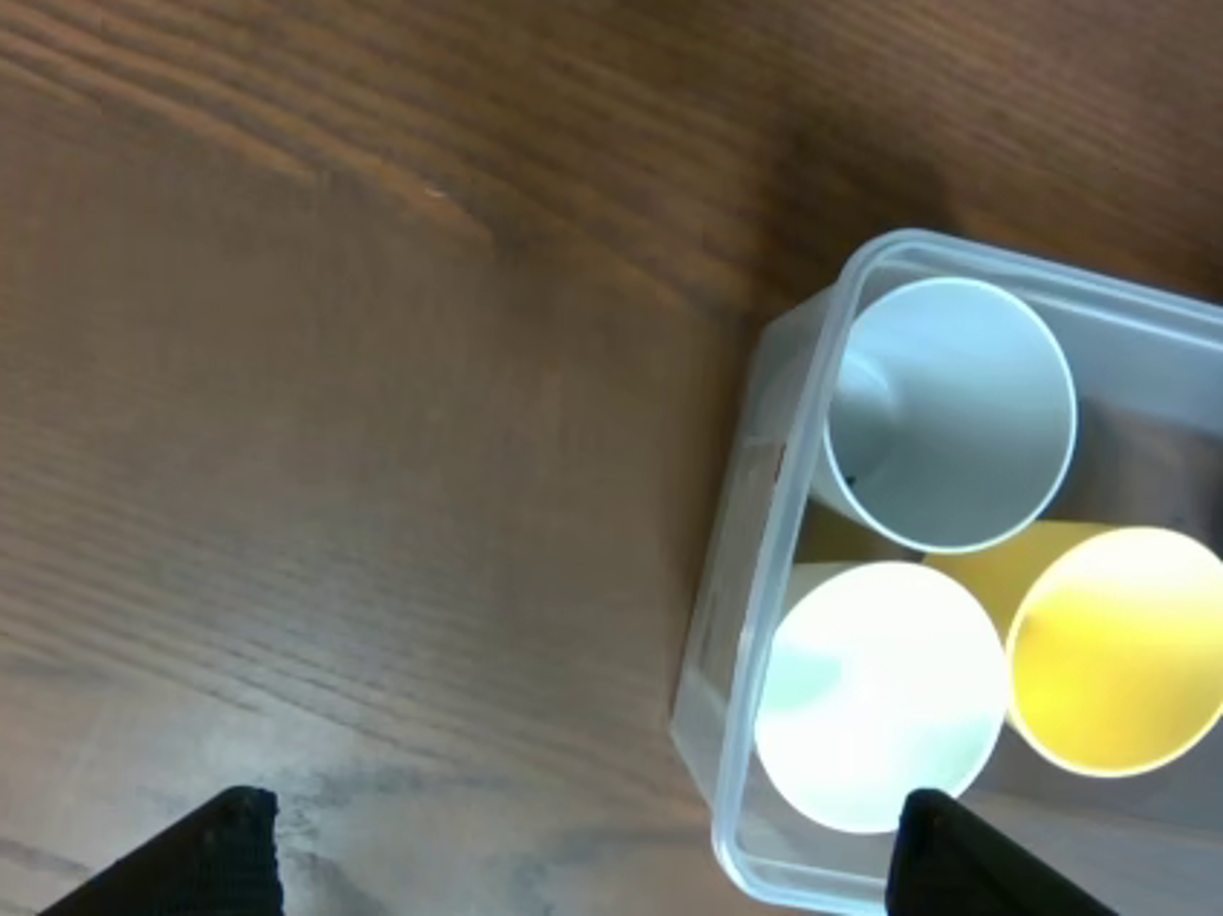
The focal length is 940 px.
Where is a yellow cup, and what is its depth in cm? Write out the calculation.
Pixel: (1114, 602)
Endpoints: (1055, 521), (1176, 755)
Size in the image = √((1176 - 1055)² + (755 - 521)²) = 263 px
Actual size ≈ 7.7 cm
Depth = focal length · actual size / size in the image = 940 · 7.7 / 263 = 27.5 cm
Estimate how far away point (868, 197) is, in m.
0.348
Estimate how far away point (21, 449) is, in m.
0.308
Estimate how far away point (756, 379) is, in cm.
34.0
